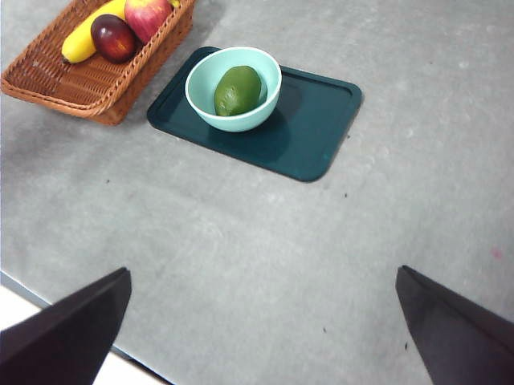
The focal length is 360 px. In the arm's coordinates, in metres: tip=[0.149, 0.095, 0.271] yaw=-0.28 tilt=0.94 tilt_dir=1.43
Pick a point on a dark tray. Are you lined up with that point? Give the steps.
Dark tray: at (321, 129)
Spot straight below the gripper: (312, 366)
Error right in the picture ≈ 0.030 m
Error up in the picture ≈ 0.271 m
Picture right, in the arm's axes = (cos(yaw), sin(yaw)) = (cos(-0.28), sin(-0.28)) = (0.961, -0.276)
Picture up, in the arm's axes = (-sin(yaw), cos(yaw)) = (0.276, 0.961)
Move = error right * picture right + error up * picture up = 0.030 * (0.961, -0.276) + 0.271 * (0.276, 0.961) = (0.104, 0.252) m
Target = tip + move = (0.149, 0.095) + (0.104, 0.252) = (0.253, 0.347) m
Distance to move = sqrt(0.104^2 + 0.252^2) = 0.273 m
Lined up (within 0.02 m)? 0.273 >= 0.02, so no
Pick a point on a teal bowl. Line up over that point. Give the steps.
Teal bowl: at (202, 80)
Spot straight below the gripper: (312, 366)
Error right in the picture ≈ -0.115 m
Error up in the picture ≈ 0.326 m
Picture right, in the arm's axes = (cos(yaw), sin(yaw)) = (cos(-0.28), sin(-0.28)) = (0.961, -0.276)
Picture up, in the arm's axes = (-sin(yaw), cos(yaw)) = (0.276, 0.961)
Move = error right * picture right + error up * picture up = -0.115 * (0.961, -0.276) + 0.326 * (0.276, 0.961) = (-0.021, 0.345) m
Target = tip + move = (0.149, 0.095) + (-0.021, 0.345) = (0.128, 0.440) m
Distance to move = sqrt((-0.021)^2 + 0.345^2) = 0.346 m
Lined up to begin with (within 0.02 m)? 0.346 >= 0.02, so no
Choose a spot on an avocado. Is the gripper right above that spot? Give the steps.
Avocado: at (238, 90)
Spot straight below the gripper: (312, 366)
Error right in the picture ≈ -0.065 m
Error up in the picture ≈ 0.300 m
Picture right, in the arm's axes = (cos(yaw), sin(yaw)) = (cos(-0.28), sin(-0.28)) = (0.961, -0.276)
Picture up, in the arm's axes = (-sin(yaw), cos(yaw)) = (0.276, 0.961)
Move = error right * picture right + error up * picture up = -0.065 * (0.961, -0.276) + 0.300 * (0.276, 0.961) = (0.020, 0.306) m
Target = tip + move = (0.149, 0.095) + (0.020, 0.306) = (0.169, 0.401) m
Distance to move = sqrt(0.020^2 + 0.306^2) = 0.307 m
Lined up (within 0.02 m)? 0.307 >= 0.02, so no
